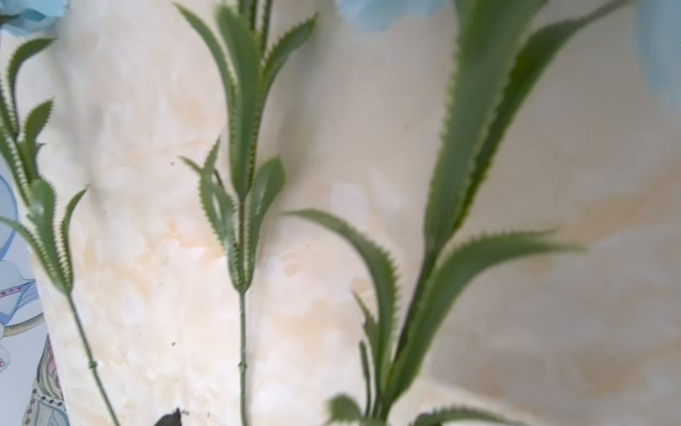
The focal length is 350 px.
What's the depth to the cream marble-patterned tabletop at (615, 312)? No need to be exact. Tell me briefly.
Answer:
Looks like 3 inches.
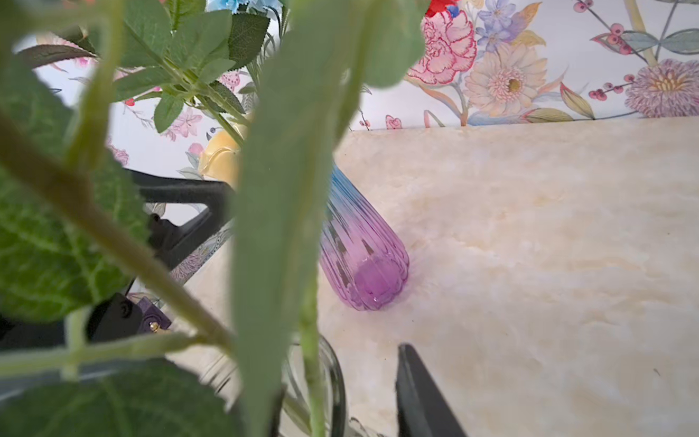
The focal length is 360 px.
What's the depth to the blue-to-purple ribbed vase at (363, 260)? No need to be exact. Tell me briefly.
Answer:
Looks like 17 inches.
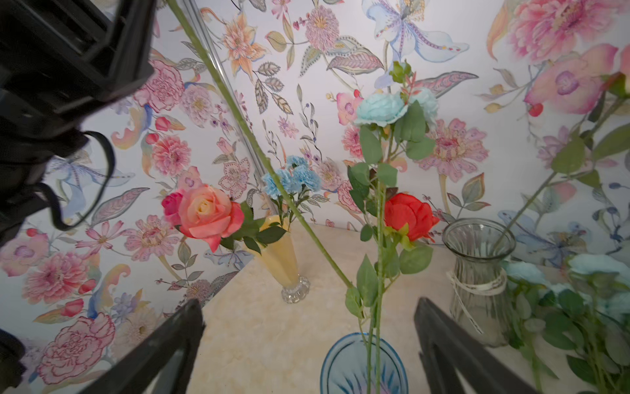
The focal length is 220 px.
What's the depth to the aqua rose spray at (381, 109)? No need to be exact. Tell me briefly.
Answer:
Looks like 10 inches.
